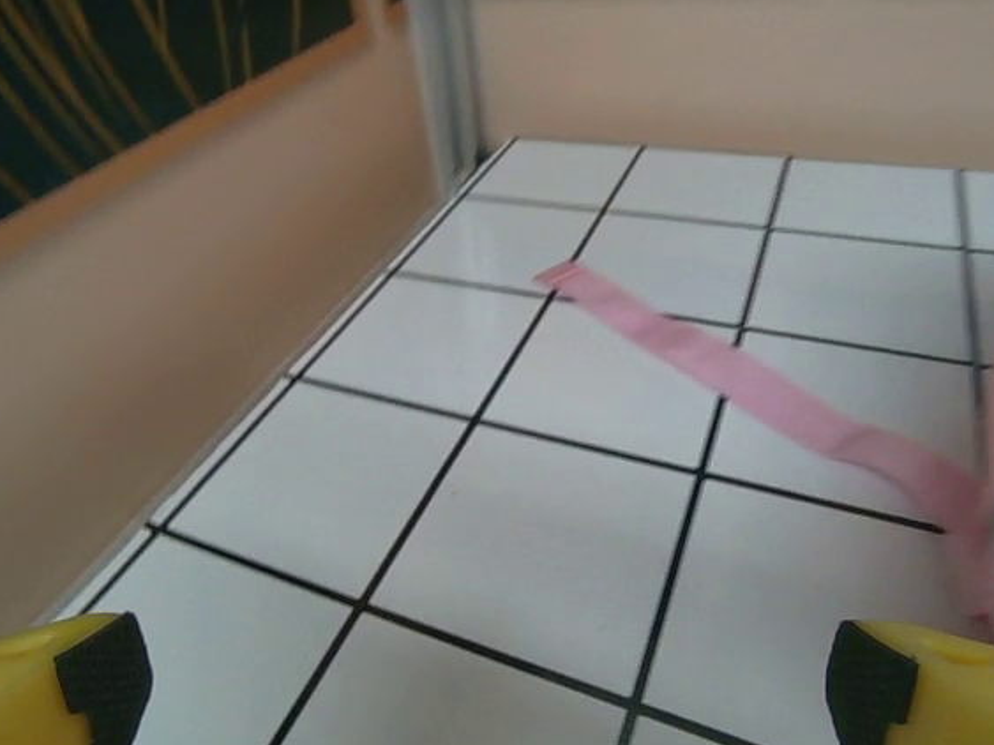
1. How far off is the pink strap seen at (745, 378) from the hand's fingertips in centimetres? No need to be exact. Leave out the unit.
26
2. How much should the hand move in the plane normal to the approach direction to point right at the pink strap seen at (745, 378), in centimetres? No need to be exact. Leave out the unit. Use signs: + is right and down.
(12, 6)
